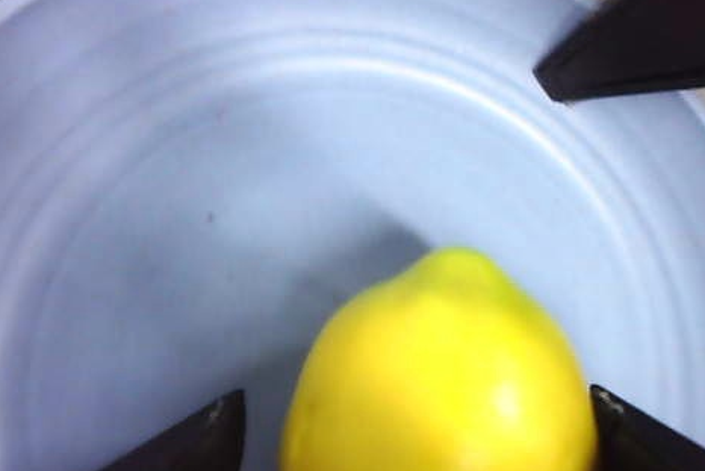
**To hide the part of the plate @ [209, 127], which half of the photo should you cover, the right or left?**
left

**If you faced the camera, which of your ears, right or left, would be farther from the plate @ [209, 127]?**
left

